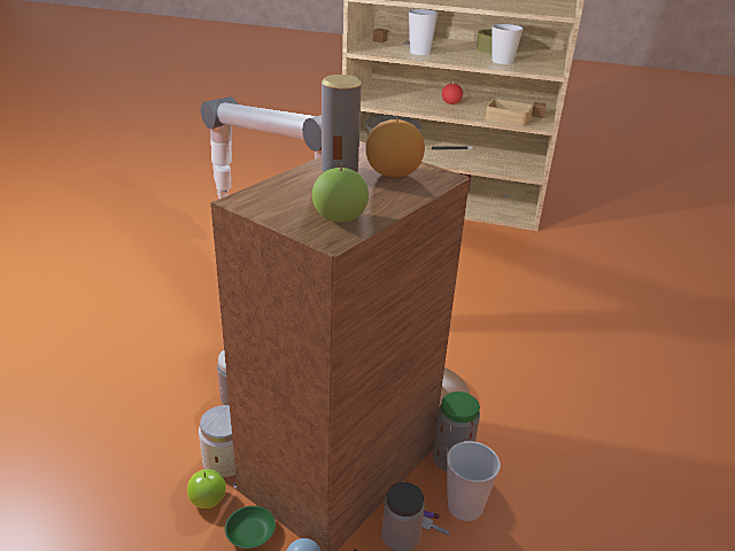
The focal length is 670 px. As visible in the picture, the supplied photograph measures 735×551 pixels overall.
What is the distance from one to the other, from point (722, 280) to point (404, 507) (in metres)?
1.26

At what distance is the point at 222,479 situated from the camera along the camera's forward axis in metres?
1.12

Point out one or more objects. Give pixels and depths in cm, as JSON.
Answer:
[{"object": "can", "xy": [340, 122], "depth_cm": 89.6}, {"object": "jar", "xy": [403, 517], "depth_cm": 102.7}, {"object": "bowl", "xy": [249, 527], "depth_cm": 109.4}]

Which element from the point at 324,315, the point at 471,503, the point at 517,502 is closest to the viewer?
the point at 324,315

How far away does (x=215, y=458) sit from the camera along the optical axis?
115.3 cm

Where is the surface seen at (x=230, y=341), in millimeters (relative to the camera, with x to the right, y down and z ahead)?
(-200, 96, 974)

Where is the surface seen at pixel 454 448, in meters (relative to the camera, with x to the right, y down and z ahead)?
(0.145, 0.289, 1.117)

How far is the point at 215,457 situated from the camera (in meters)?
1.15

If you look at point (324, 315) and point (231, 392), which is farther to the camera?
point (231, 392)

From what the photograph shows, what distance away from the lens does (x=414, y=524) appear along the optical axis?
3.394ft

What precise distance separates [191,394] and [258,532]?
37.1 centimetres

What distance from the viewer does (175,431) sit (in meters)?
1.27

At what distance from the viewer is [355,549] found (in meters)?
1.07

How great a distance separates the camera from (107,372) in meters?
1.40

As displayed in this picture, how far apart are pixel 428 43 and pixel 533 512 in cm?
131.1

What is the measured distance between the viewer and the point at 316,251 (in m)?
0.77

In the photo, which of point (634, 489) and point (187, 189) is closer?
point (634, 489)

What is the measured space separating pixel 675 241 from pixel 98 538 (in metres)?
1.73
